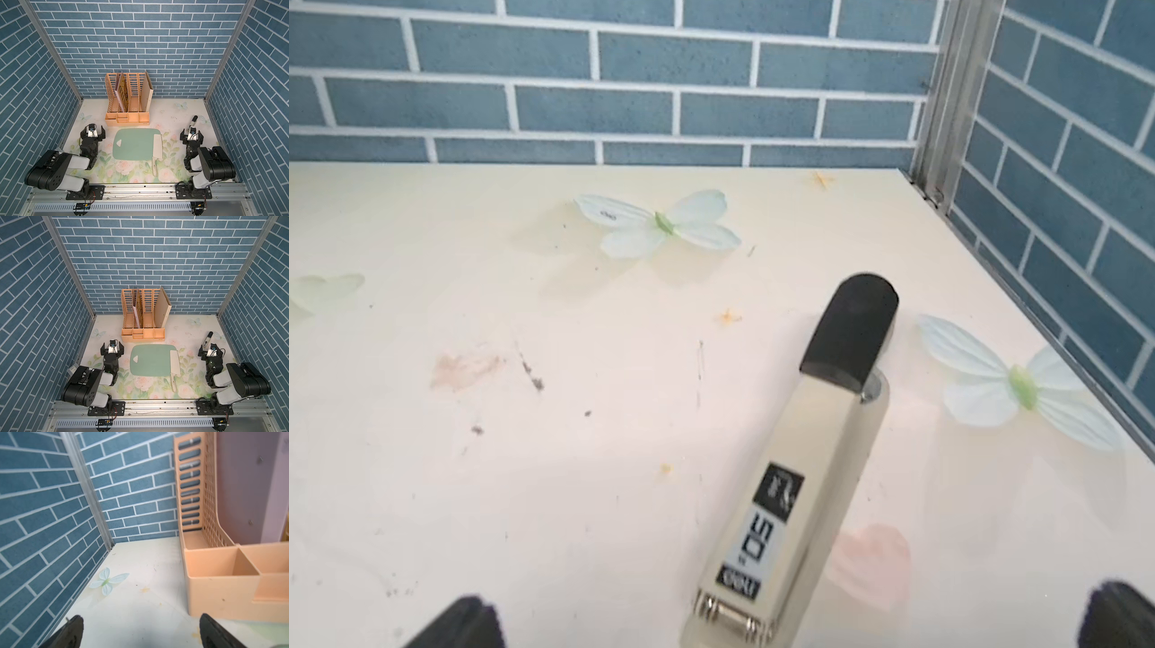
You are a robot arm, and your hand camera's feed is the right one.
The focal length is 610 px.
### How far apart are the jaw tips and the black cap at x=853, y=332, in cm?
15.7 cm

